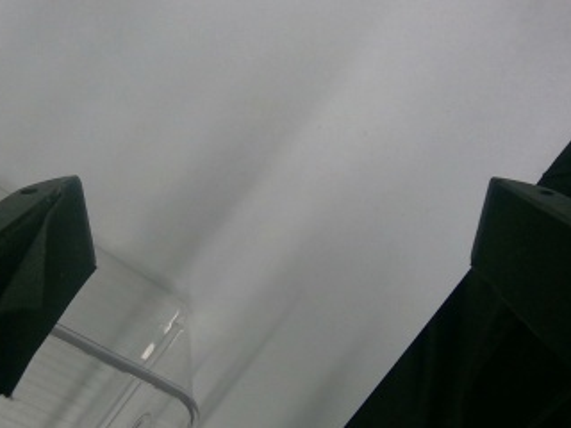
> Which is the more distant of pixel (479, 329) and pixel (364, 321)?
Pixel (479, 329)
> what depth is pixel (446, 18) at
0.190 m
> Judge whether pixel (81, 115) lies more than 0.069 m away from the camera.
Yes
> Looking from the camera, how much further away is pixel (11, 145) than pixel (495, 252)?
0.065 m
